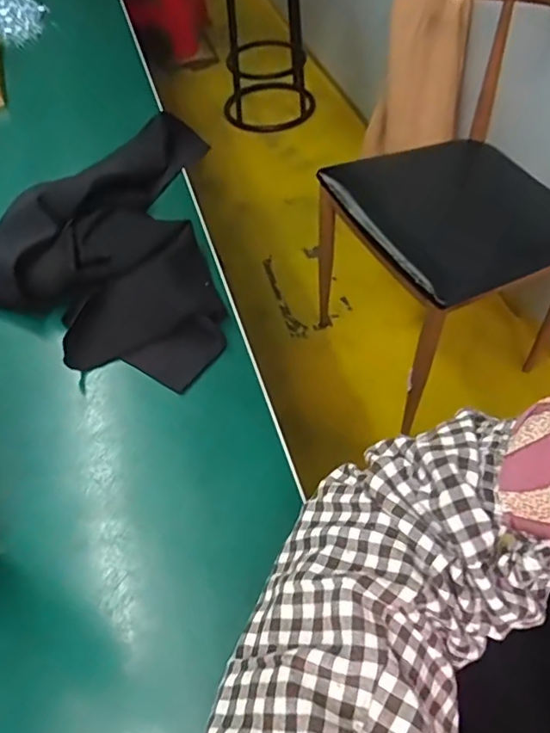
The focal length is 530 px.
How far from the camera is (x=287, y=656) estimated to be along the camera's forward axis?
22.3 centimetres

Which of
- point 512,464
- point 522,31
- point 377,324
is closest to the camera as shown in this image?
point 512,464

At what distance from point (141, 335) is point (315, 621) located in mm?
262

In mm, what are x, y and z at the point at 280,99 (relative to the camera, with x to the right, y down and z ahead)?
(25, -1204, 2584)

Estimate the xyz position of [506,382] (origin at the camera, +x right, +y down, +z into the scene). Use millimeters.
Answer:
(633, 52, 1445)

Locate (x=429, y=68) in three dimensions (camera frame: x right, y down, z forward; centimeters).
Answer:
(40.1, -75.8, 146.4)

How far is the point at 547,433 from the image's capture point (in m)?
0.24

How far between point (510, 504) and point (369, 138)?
1.62m

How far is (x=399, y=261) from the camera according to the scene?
105.9cm

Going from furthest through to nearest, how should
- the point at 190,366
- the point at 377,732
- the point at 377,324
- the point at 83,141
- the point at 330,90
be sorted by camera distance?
the point at 330,90, the point at 377,324, the point at 83,141, the point at 190,366, the point at 377,732

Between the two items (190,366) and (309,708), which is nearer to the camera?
(309,708)

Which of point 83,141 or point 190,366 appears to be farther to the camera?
point 83,141

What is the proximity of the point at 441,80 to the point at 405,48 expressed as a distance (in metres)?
0.14

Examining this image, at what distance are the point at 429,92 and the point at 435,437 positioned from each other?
1506 millimetres

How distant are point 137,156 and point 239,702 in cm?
51.9

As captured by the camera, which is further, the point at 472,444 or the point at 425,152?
the point at 425,152

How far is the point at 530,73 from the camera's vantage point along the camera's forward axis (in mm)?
1278

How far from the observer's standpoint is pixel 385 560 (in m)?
0.25

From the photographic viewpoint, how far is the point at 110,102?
74.6 cm

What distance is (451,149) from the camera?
1263 mm

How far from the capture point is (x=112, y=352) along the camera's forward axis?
0.42 meters

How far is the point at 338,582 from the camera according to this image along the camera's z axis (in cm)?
23.7

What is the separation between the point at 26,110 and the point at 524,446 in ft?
2.46
